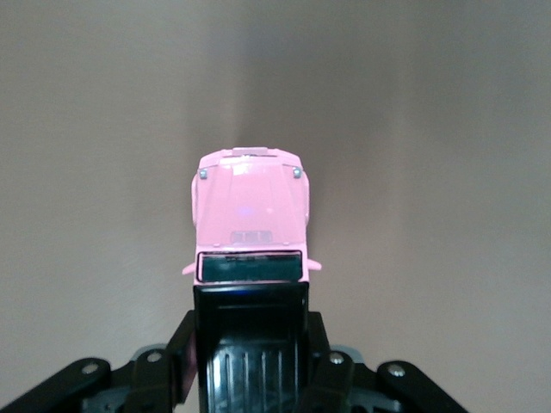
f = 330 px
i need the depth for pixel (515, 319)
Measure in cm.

Approximately 28.0 centimeters.

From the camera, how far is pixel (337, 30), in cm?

Approximately 22.8 centimeters.

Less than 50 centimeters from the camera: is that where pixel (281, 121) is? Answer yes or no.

Yes

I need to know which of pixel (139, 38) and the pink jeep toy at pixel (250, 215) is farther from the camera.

Pixel (139, 38) is deeper.

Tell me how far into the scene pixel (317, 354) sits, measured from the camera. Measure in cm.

Pixel (317, 354) sits about 12.1 centimeters away.

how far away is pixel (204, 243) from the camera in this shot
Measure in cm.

That's 13.6 centimeters.

